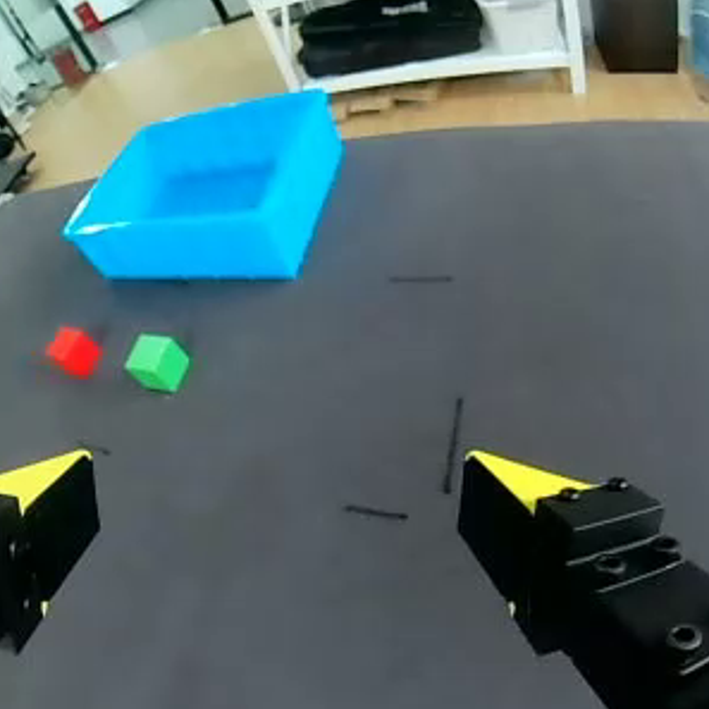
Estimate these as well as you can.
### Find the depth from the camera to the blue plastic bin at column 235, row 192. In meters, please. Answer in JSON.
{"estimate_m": 0.502}

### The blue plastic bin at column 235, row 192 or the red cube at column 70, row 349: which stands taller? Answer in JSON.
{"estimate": "blue plastic bin"}

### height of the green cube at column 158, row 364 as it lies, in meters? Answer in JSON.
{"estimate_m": 0.028}

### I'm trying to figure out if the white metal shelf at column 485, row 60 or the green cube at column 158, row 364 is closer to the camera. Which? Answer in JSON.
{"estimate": "green cube"}

